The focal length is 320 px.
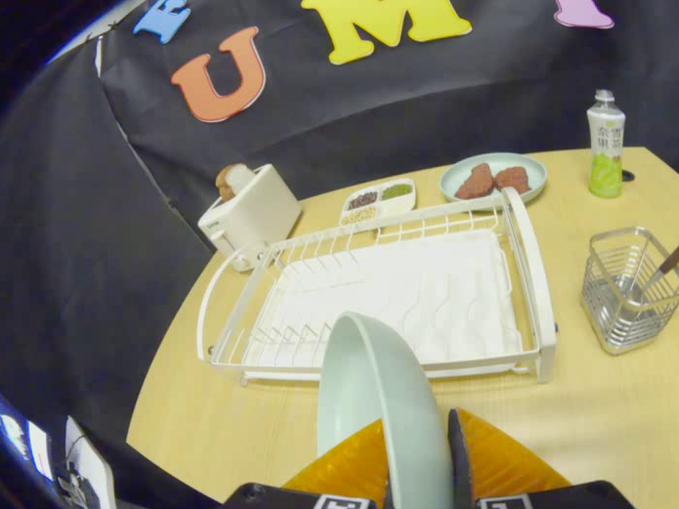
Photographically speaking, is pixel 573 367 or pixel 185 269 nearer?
pixel 573 367

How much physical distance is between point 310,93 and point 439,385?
31.58 inches

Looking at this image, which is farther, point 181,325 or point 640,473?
point 181,325

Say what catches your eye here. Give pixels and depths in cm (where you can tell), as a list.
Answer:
- plate [384,410]
- table [674,399]: 12.7 cm
- rack [381,295]: 42.1 cm
- basket [630,291]

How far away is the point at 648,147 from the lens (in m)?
0.497

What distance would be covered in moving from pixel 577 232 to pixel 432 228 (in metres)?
0.227

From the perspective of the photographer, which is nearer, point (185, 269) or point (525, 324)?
point (525, 324)

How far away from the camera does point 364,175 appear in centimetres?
87.1

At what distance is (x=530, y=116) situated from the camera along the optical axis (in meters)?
0.612

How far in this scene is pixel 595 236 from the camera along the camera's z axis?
21.7 cm

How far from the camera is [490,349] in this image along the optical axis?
282mm

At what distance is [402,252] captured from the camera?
1.540 feet

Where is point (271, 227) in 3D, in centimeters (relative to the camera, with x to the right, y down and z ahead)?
(-14.5, -6.6, 64.7)

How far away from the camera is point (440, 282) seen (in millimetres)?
389

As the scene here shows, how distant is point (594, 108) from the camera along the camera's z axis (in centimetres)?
30.3

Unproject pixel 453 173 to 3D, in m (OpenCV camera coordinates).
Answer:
(0.225, -0.199, 0.604)

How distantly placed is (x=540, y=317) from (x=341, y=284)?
32.1cm

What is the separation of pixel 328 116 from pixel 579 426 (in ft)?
2.865
